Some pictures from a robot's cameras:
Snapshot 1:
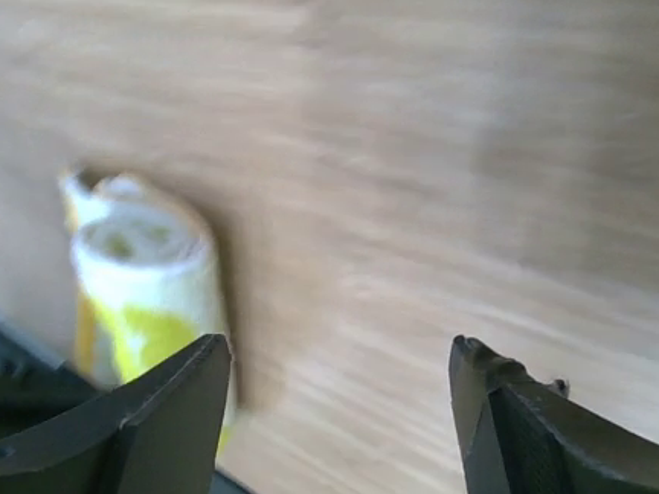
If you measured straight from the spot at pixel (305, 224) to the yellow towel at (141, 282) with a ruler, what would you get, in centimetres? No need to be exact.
7
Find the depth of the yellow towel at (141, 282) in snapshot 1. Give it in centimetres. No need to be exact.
24
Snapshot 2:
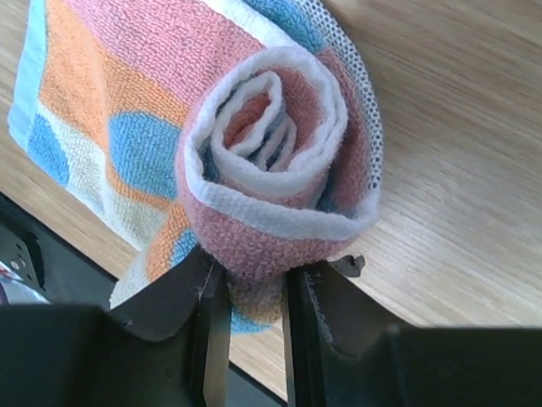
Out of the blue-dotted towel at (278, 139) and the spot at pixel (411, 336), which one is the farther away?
blue-dotted towel at (278, 139)
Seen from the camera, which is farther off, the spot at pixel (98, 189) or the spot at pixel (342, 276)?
spot at pixel (98, 189)
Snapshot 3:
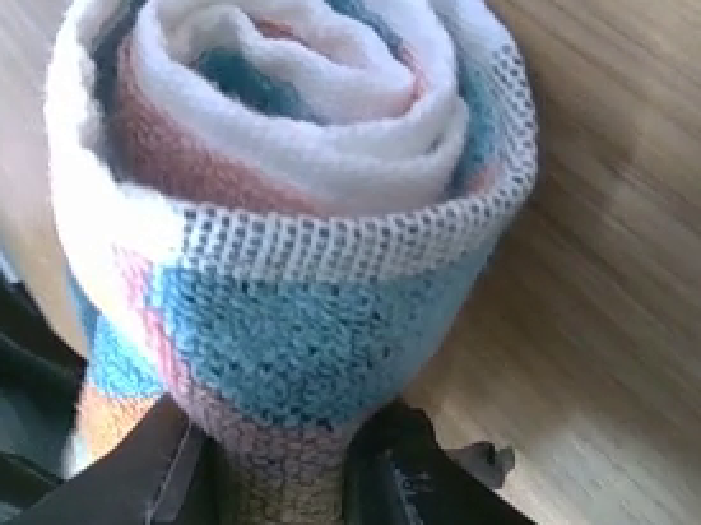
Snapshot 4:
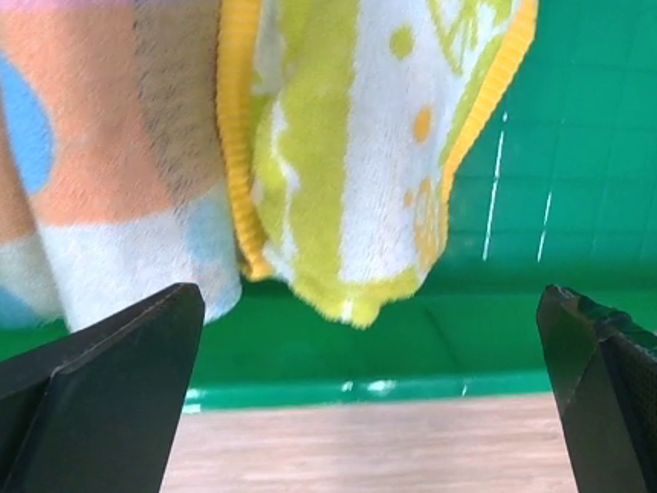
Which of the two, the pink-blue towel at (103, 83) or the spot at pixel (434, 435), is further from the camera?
spot at pixel (434, 435)
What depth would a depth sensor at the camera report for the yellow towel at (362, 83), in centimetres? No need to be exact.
17
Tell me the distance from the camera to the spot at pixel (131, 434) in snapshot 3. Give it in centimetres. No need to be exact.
11
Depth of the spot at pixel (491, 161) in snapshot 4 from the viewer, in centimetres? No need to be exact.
26
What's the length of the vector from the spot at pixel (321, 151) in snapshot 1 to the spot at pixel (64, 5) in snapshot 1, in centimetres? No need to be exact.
14
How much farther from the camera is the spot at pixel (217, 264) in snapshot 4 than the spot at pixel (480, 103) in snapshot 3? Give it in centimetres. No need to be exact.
10
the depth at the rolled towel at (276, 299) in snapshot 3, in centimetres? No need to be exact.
10
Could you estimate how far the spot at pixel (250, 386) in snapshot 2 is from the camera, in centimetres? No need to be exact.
29
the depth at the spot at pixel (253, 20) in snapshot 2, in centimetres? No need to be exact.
13
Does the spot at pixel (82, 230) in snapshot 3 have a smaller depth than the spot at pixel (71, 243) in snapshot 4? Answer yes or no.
Yes
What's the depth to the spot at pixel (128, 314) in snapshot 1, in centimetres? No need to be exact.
24
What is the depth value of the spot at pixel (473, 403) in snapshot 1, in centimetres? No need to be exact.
13
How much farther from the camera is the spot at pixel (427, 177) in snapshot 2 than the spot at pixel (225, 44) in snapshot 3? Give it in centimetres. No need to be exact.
3
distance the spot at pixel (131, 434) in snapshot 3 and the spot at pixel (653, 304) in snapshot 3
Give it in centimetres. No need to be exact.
6
